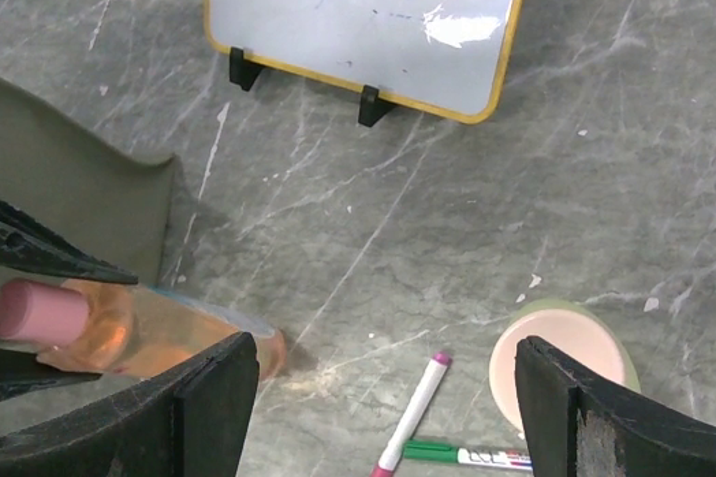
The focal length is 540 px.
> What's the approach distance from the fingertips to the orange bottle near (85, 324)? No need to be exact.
Still 8cm.
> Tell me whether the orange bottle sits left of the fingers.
Yes
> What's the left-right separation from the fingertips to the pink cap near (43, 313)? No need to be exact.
From here, 17cm left.
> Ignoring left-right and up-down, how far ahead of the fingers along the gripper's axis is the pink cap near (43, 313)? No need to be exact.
I'd say 7cm.
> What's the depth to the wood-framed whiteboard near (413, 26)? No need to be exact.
Around 40cm.
